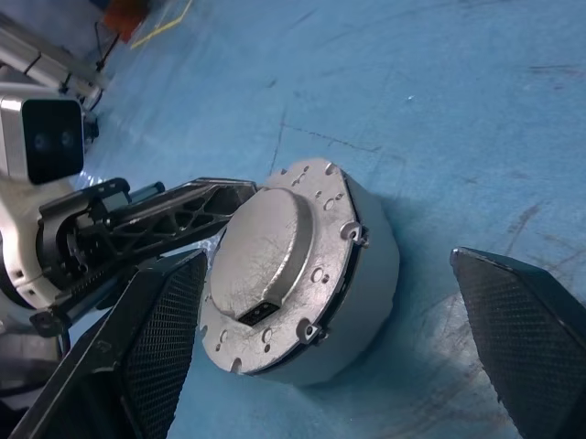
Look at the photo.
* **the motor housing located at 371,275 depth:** 13.1cm.
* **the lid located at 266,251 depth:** 13.7cm.
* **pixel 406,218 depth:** 16.9cm.
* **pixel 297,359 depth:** 12.7cm.
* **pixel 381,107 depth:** 21.1cm.
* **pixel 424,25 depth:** 21.5cm.
